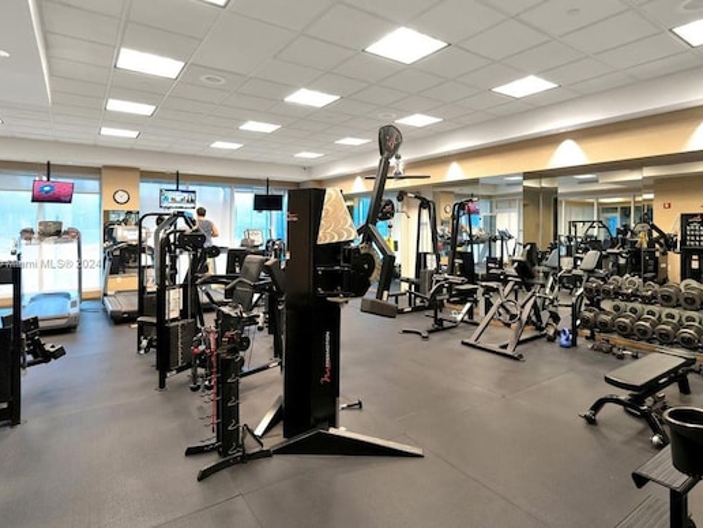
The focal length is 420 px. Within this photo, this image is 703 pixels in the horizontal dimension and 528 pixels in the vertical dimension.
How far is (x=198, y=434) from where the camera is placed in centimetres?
325

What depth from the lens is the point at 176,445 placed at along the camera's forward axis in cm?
309

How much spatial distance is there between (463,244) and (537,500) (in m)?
5.93

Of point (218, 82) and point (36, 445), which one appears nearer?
point (36, 445)

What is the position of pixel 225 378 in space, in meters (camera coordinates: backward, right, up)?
(-2.83, -0.83, -0.76)

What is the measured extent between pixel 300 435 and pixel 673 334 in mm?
4476

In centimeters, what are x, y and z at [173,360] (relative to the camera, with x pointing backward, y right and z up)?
(-430, -178, -97)

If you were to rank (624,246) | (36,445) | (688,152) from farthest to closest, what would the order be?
(624,246)
(688,152)
(36,445)

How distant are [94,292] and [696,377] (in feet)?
36.7

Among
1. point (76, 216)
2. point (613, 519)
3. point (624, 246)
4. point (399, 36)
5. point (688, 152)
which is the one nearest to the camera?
point (613, 519)

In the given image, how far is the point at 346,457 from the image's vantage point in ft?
9.54

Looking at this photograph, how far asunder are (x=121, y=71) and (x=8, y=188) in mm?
6461

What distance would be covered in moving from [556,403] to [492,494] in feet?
5.50

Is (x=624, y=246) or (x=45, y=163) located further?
(x=45, y=163)

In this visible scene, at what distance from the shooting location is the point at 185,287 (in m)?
4.63

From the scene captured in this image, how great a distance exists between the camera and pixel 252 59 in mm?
4608

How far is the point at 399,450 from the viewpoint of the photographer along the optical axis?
2905 millimetres

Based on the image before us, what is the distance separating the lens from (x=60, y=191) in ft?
29.5

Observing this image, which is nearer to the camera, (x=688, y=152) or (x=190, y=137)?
(x=688, y=152)

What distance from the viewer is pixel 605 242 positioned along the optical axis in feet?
24.4

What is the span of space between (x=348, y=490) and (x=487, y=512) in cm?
80

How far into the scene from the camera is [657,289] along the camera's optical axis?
5.08m

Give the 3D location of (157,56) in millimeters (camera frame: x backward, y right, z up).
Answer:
(-4567, -2060, 2204)
